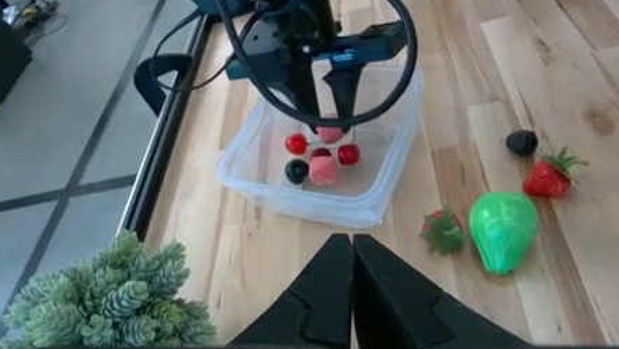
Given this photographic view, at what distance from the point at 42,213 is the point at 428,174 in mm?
2157

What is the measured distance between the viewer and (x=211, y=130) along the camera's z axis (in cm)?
59.2

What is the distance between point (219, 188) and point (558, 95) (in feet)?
1.213

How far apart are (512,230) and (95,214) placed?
6.467ft

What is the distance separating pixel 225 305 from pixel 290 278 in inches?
2.56

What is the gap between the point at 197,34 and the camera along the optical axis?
29.40 inches

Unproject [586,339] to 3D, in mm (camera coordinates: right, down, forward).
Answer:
(186, 111, 295)

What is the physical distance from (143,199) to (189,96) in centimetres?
19.8

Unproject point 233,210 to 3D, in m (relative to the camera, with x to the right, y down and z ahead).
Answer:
(-0.081, 0.039, 0.485)

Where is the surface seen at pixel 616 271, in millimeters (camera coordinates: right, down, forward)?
(222, 70, 317)

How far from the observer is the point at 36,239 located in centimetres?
198.9

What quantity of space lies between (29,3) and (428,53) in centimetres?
428.7

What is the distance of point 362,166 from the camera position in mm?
465

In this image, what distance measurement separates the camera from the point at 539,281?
331mm

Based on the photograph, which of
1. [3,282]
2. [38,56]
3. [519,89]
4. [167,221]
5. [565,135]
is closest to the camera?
[565,135]

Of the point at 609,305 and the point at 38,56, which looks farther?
the point at 38,56

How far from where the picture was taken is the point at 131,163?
212.4 cm

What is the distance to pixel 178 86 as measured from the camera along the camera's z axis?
2.156 feet

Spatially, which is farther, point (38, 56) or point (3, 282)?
point (38, 56)

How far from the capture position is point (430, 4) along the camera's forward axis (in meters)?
0.617

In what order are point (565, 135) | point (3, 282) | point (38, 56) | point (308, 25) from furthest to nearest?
point (38, 56)
point (3, 282)
point (565, 135)
point (308, 25)

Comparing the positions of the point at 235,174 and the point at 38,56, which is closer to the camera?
the point at 235,174

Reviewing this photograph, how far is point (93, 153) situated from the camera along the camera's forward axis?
2286 mm
